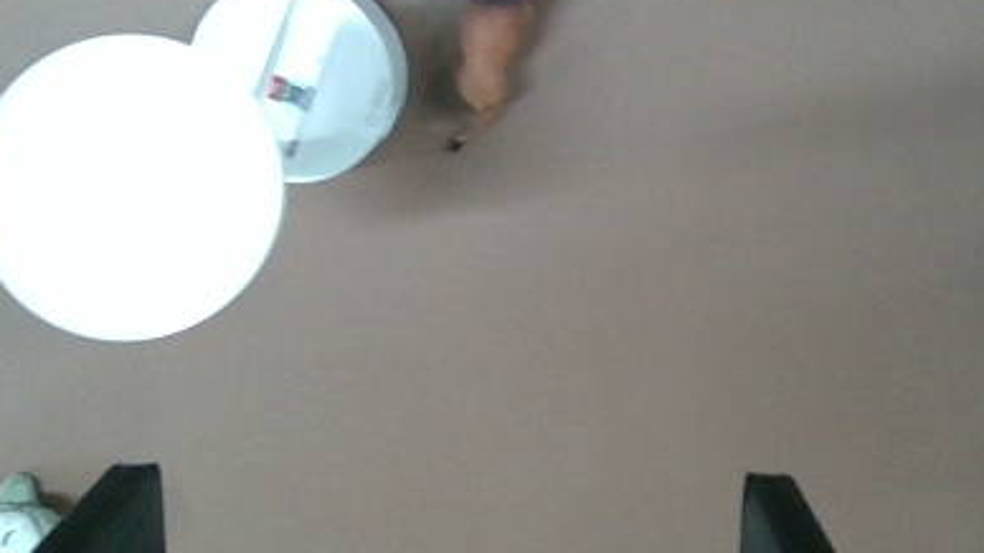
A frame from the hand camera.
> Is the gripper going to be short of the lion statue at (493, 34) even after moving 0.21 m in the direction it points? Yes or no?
Yes.
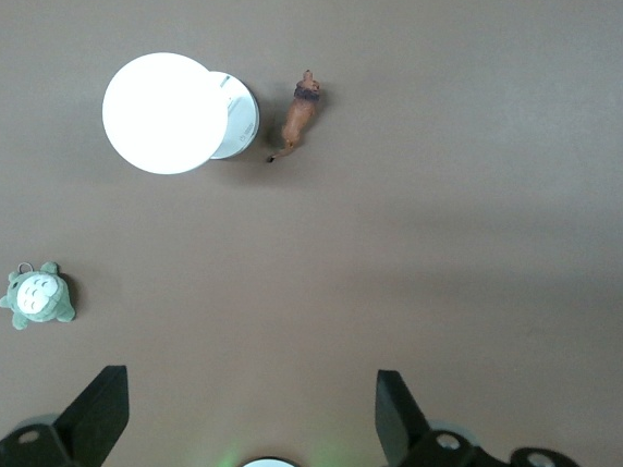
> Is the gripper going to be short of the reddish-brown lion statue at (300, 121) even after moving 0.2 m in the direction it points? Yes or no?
Yes.
